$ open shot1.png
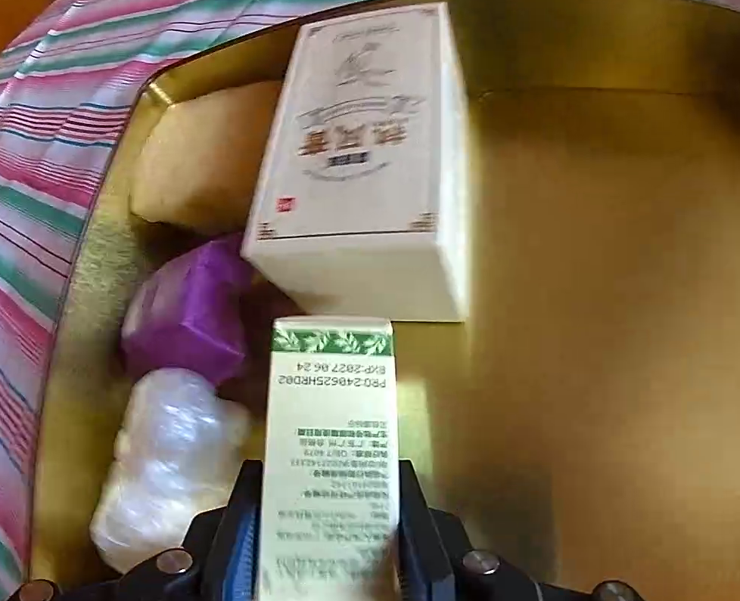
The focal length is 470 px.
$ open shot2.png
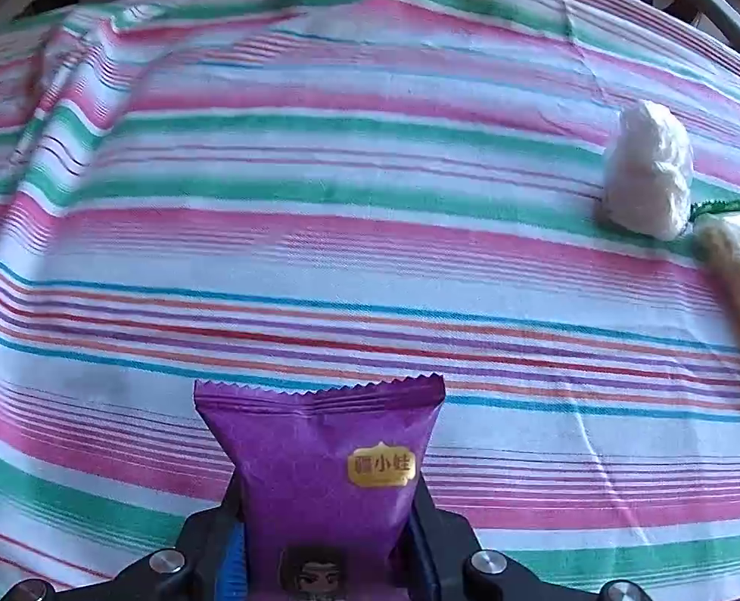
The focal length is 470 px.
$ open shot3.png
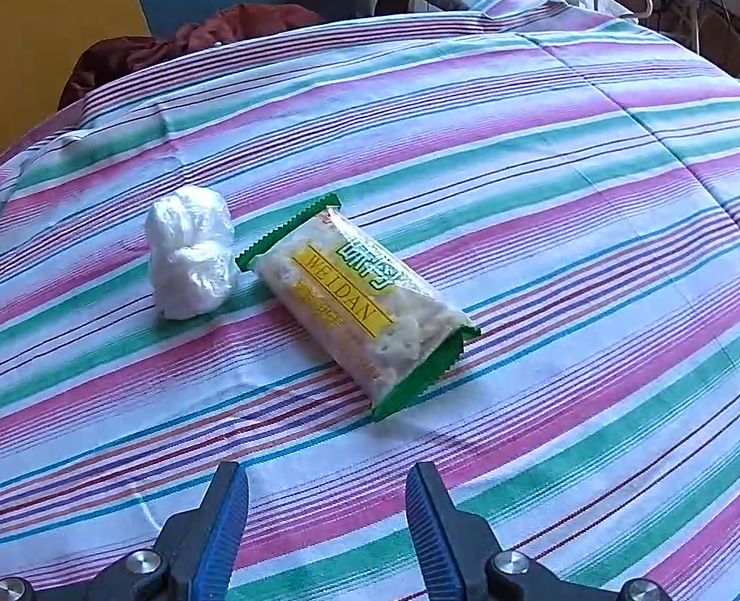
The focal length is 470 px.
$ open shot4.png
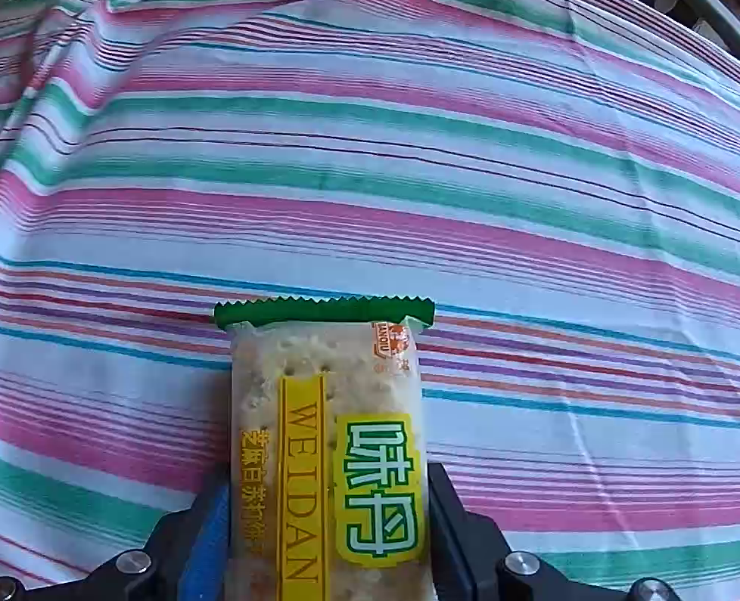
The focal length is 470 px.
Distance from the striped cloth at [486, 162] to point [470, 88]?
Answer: about 56 mm
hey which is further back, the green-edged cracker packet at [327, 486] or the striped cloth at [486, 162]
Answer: the striped cloth
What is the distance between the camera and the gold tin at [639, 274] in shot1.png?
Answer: about 134 mm
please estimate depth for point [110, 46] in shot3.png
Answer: about 466 mm
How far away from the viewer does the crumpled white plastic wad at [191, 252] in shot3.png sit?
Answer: about 207 mm
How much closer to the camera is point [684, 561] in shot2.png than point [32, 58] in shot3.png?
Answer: 471 mm
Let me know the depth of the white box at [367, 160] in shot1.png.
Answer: about 114 mm
